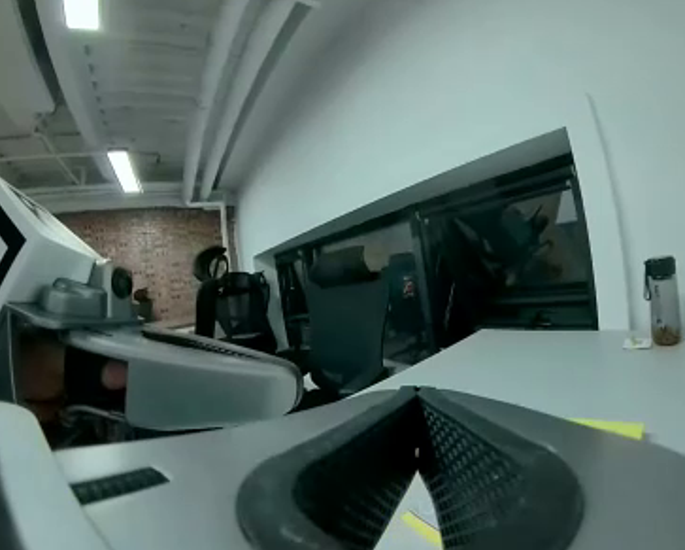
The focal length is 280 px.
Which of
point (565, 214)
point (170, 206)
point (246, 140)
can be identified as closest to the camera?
point (565, 214)

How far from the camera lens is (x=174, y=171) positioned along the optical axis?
3.862 meters

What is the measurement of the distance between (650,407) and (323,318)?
1.346 meters

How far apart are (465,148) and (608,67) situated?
0.541 meters

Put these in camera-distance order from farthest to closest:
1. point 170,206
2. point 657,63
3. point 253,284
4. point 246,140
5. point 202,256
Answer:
point 170,206
point 246,140
point 253,284
point 202,256
point 657,63

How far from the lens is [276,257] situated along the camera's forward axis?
334.1 centimetres

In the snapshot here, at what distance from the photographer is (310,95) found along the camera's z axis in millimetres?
1865

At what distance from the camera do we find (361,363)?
130.4cm

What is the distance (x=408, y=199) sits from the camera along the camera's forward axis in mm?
1369

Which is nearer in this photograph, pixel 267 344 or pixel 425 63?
pixel 425 63

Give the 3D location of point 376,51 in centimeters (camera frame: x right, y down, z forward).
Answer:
(12.0, -115.1, 123.4)

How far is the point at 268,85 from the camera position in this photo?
7.050ft

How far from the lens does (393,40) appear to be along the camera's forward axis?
1.120 meters

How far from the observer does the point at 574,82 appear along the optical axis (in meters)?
0.531

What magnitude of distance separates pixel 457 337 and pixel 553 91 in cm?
132.4

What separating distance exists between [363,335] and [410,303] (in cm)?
52.3

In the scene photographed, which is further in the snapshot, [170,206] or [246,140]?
[170,206]

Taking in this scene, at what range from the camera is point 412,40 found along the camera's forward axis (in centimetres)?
102.6

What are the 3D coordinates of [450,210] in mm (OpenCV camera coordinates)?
(523, -317, 1312)

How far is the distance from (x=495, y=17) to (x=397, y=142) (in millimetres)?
653

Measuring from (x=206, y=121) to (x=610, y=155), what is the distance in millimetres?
2538

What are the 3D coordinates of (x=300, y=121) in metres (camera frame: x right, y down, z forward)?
(-0.352, -1.130, 2.012)
